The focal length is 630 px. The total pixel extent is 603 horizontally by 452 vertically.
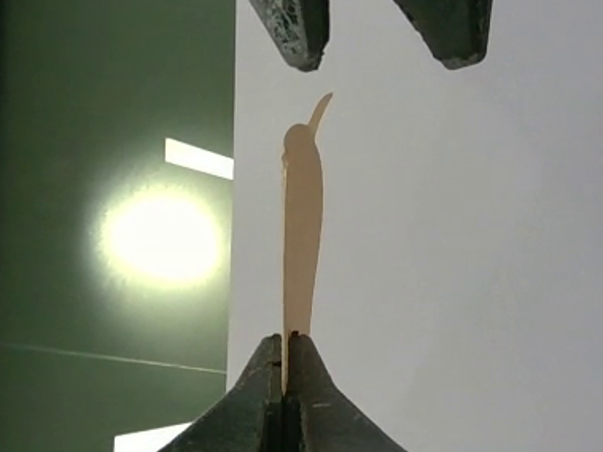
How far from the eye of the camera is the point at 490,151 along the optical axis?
0.701 metres

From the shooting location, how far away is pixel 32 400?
1974 millimetres

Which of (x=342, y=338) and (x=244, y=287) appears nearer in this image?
(x=342, y=338)

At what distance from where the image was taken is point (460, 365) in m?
0.695

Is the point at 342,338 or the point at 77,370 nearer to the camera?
the point at 342,338

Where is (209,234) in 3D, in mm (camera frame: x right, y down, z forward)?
(-251, 25, 1695)

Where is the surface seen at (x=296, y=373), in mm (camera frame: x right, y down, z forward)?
(-1, 27, 115)

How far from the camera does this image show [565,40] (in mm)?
670

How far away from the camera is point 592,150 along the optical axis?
0.644 m

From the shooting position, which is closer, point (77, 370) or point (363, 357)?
point (363, 357)

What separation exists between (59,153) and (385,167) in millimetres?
1514

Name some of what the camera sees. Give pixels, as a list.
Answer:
- filter (301,226)

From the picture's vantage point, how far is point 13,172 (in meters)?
2.098

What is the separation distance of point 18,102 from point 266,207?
161.1cm

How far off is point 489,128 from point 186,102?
1199 mm

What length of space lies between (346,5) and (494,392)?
0.510m

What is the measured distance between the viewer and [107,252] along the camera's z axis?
1.868 m

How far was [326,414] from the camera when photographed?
0.094 metres
